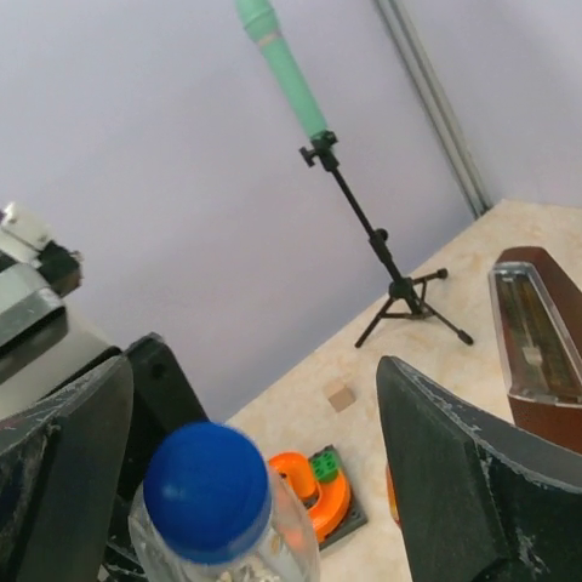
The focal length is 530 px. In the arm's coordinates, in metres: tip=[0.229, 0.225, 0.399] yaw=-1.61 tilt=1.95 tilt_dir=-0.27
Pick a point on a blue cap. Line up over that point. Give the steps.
Blue cap: pixel (206, 479)
Spot straight below the gripper: below the picture
Error right in the picture ≈ -0.014 m
Error up in the picture ≈ -0.036 m (as if seen from straight overhead; perspective puts the point's pixel above the landing spot)
Picture right, in the arm's axes = (cos(yaw), sin(yaw)) = (cos(-1.61), sin(-1.61)) = (-0.039, -0.999)
Picture up, in the arm's axes = (-sin(yaw), cos(yaw)) = (0.999, -0.039)
Move = error right × picture right + error up × picture up = -0.014 × (-0.039, -0.999) + (-0.036) × (0.999, -0.039) = (-0.035, 0.015) m
Goal = tip + move = (0.229, 0.225) + (-0.035, 0.015) = (0.194, 0.240) m
Distance to move = √((-0.035)² + 0.015²) = 0.038 m
Lined up already (within 0.02 m)? 0.038 ≥ 0.02, so no
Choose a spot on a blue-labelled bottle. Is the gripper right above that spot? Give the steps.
Blue-labelled bottle: pixel (221, 524)
Spot straight below the gripper: below the picture
Error right in the picture ≈ -0.013 m
Error up in the picture ≈ -0.043 m (as if seen from straight overhead; perspective puts the point's pixel above the landing spot)
Picture right, in the arm's axes = (cos(yaw), sin(yaw)) = (cos(-1.61), sin(-1.61)) = (-0.039, -0.999)
Picture up, in the arm's axes = (-sin(yaw), cos(yaw)) = (0.999, -0.039)
Move = error right × picture right + error up × picture up = -0.013 × (-0.039, -0.999) + (-0.043) × (0.999, -0.039) = (-0.042, 0.015) m
Goal = tip + move = (0.229, 0.225) + (-0.042, 0.015) = (0.187, 0.240) m
Distance to move = √((-0.042)² + 0.015²) = 0.045 m
Lined up (within 0.02 m)? 0.045 ≥ 0.02, so no
